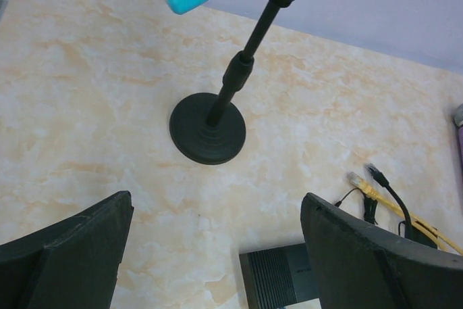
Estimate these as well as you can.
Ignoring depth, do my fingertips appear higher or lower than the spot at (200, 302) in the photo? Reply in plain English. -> The fingertips are higher in the photo.
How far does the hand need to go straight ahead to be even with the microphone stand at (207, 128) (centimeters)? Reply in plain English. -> Along where the gripper points, the separation between its tips and the microphone stand at (207, 128) is 21.2 centimeters.
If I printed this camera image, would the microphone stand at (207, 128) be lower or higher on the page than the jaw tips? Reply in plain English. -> The microphone stand at (207, 128) is higher in the camera image.
